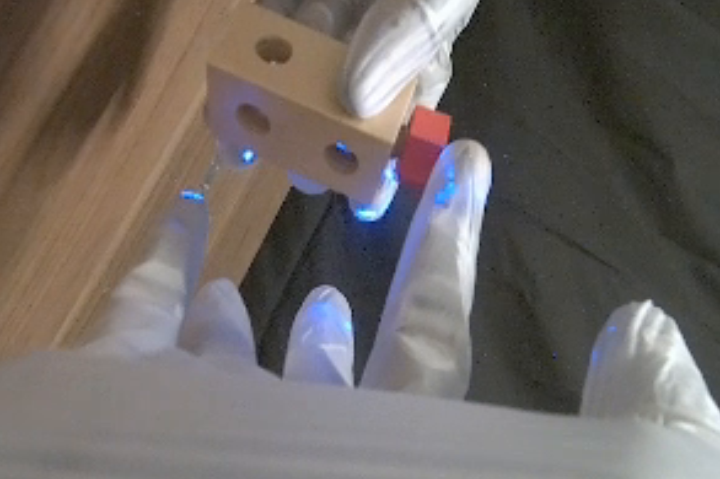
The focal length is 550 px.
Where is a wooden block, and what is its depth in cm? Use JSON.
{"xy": [278, 114], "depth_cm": 16.8}
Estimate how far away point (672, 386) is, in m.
0.100
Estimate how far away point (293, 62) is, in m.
0.169
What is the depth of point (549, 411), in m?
0.685
